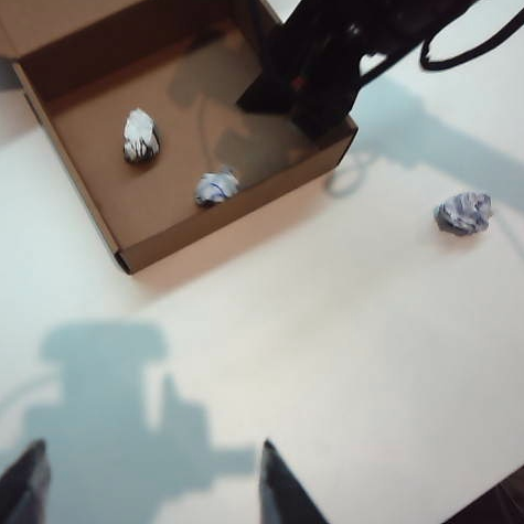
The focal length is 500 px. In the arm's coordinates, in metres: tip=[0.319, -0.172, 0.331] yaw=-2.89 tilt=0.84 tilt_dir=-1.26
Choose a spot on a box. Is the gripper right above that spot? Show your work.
Box: at (173, 55)
Where the gripper would land: (212, 441)
Offset right in the picture ≈ -0.040 m
Offset up in the picture ≈ 0.338 m
Picture right, in the arm's axes = (cos(yaw), sin(yaw)) = (cos(-2.89), sin(-2.89)) = (-0.969, -0.249)
Picture up, in the arm's axes = (-sin(yaw), cos(yaw)) = (0.249, -0.969)
Move = offset right × picture right + offset up × picture up = -0.040 × (-0.969, -0.249) + 0.338 × (0.249, -0.969) = (0.123, -0.318) m
Target = tip + move = (0.319, -0.172) + (0.123, -0.318) = (0.442, -0.490) m
Distance to move = √(0.123² + (-0.318)²) = 0.341 m
Lined up (within 0.02 m)? 0.341 ≥ 0.02, so no
